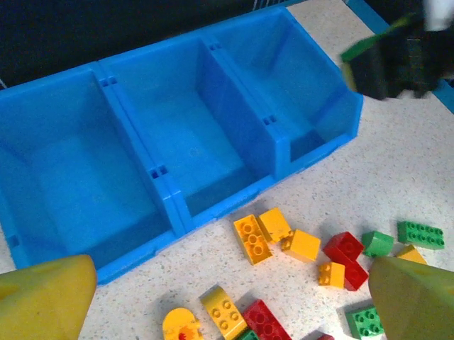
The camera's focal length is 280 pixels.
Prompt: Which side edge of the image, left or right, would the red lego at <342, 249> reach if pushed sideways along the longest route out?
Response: Left

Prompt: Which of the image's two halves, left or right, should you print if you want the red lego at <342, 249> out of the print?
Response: Left

